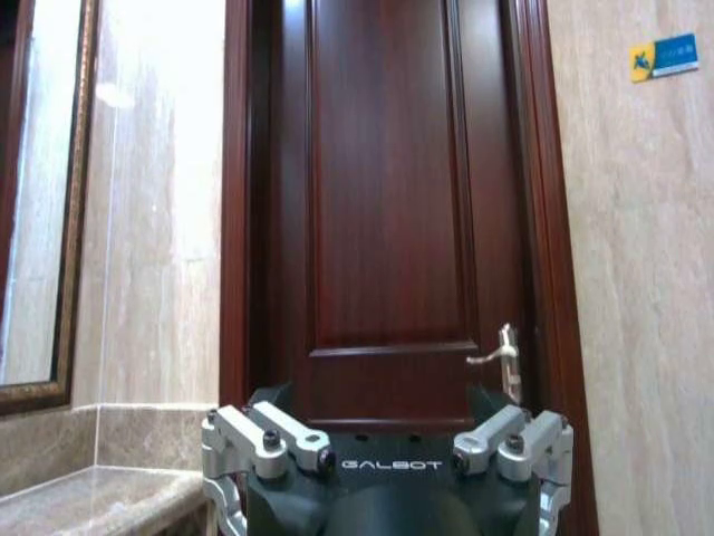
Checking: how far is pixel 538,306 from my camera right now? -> 81 cm
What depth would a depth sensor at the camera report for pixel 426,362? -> 93 cm
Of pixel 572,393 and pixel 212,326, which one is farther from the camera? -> pixel 212,326
